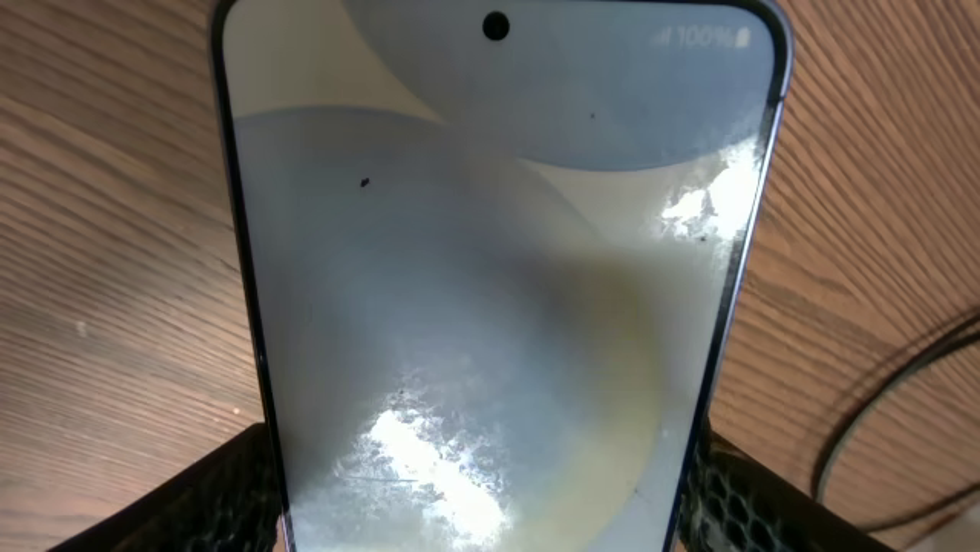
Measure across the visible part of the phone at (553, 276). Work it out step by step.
Real size ≈ 7.4 cm
Opposite edges: (242, 276), (740, 276)
Size in pixels = 740 − 242 = 498 px
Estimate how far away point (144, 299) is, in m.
0.183
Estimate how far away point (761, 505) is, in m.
0.068
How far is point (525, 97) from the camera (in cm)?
6.4
